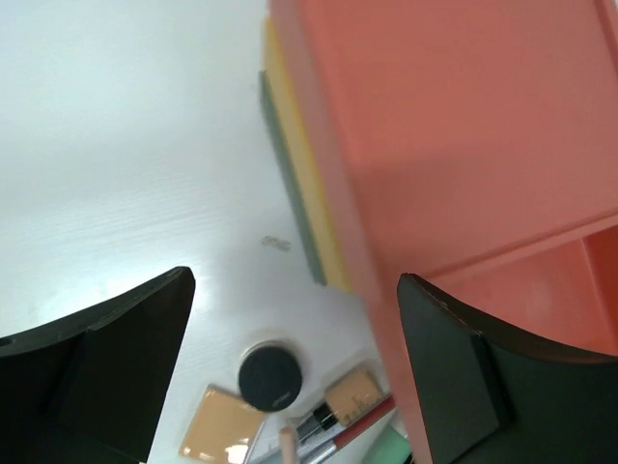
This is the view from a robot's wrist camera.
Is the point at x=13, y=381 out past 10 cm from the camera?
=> no
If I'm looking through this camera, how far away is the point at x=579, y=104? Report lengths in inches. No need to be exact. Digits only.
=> 8
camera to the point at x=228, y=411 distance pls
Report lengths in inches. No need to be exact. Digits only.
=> 14
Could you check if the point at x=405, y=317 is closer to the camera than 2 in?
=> no
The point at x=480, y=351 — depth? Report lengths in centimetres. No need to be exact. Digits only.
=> 8
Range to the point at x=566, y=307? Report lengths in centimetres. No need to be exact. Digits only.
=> 28
